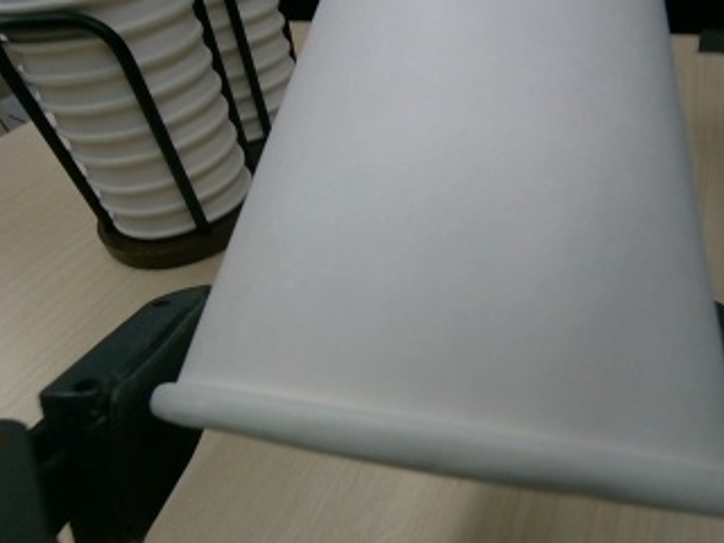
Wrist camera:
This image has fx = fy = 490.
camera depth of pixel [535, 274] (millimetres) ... 53
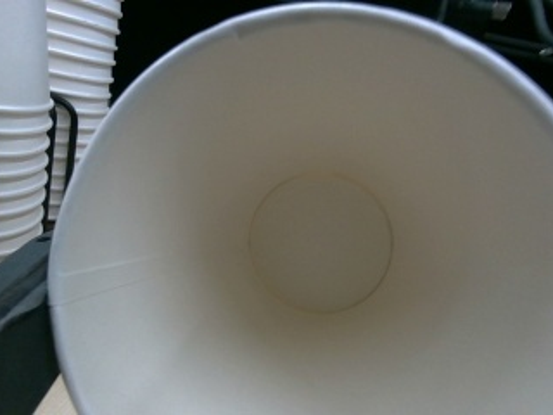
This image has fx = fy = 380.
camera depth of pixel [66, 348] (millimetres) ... 61
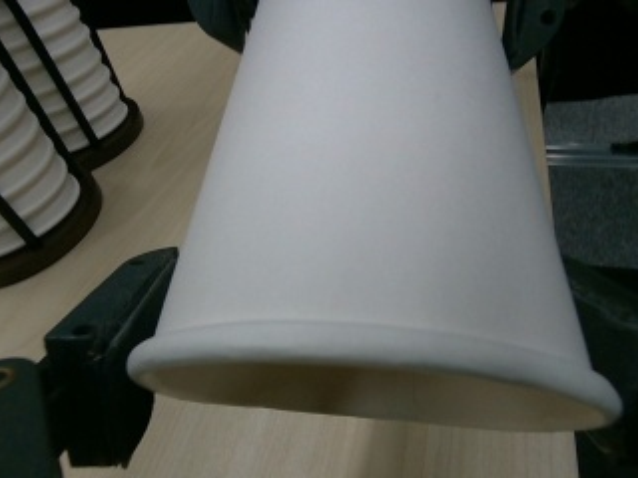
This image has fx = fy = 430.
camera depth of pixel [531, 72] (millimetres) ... 318
